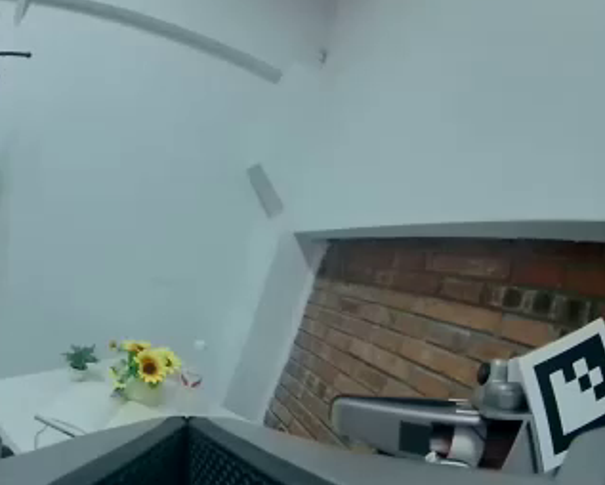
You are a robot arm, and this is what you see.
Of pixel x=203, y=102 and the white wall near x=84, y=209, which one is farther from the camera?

pixel x=203, y=102

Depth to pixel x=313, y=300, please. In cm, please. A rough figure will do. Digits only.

119

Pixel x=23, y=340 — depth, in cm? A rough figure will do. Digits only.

72

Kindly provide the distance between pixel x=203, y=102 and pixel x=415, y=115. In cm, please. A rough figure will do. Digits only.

84

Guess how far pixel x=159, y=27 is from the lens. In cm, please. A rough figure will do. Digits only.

105

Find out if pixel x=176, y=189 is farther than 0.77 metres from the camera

Yes

